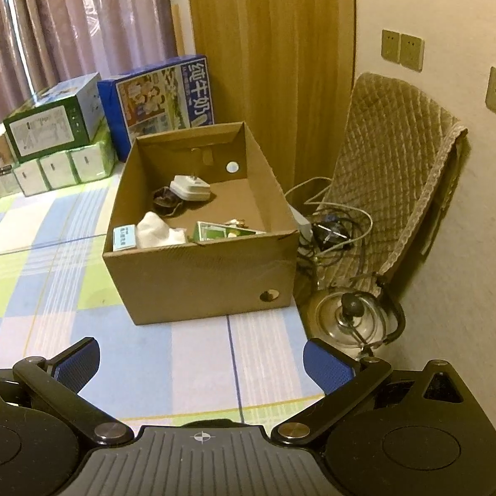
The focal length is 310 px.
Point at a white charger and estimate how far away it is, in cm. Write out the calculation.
Pixel: (190, 188)
Opposite edges: (169, 187), (210, 190)
Apparent size = sqrt((210 - 169)^2 + (190 - 187)^2) = 41 px
Physical size ≈ 7.8 cm
Depth = focal length * physical size / apparent size = 310 * 7.8 / 41 = 59.0 cm
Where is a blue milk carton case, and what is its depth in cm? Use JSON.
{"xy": [161, 98], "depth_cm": 67.7}
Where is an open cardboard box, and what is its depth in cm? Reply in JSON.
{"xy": [203, 273], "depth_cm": 34.9}
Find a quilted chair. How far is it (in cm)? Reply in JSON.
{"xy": [395, 177], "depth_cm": 65.9}
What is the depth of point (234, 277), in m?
0.36
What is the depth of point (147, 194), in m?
0.60
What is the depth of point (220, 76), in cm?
77.7
